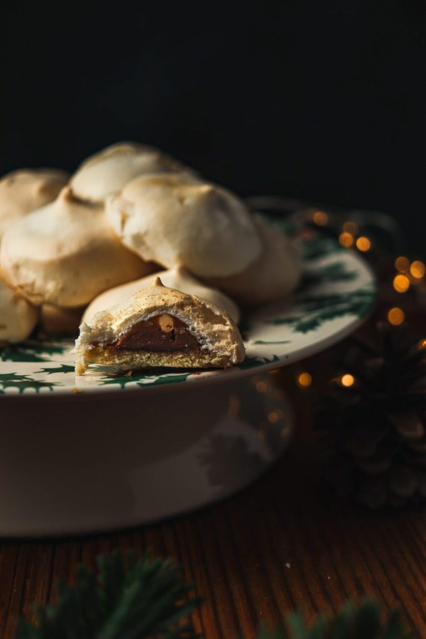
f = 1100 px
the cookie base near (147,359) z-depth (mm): 357
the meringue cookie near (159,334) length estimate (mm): 52
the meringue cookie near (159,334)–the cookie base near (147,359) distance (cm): 0.9
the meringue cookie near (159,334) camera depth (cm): 35.6
